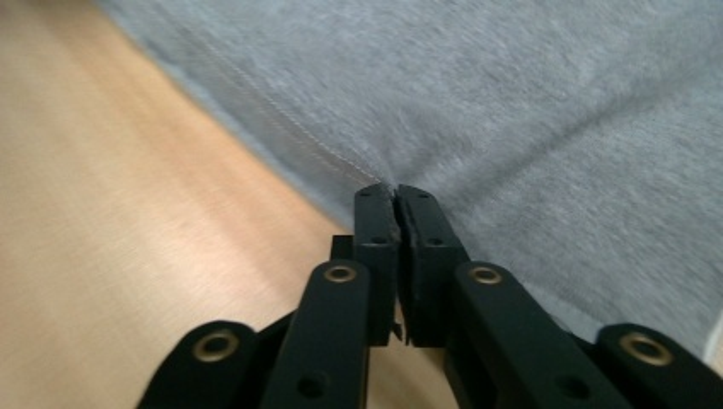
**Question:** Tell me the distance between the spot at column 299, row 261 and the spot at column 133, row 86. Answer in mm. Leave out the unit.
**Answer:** 103

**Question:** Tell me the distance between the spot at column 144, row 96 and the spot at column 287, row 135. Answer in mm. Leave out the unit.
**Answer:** 63

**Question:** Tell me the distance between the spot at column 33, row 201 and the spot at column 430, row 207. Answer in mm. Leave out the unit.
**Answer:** 147

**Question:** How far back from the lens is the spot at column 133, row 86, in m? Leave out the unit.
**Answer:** 0.147

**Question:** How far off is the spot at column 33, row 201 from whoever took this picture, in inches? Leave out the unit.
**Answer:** 5.4

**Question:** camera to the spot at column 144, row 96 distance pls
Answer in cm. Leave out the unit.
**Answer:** 14.5

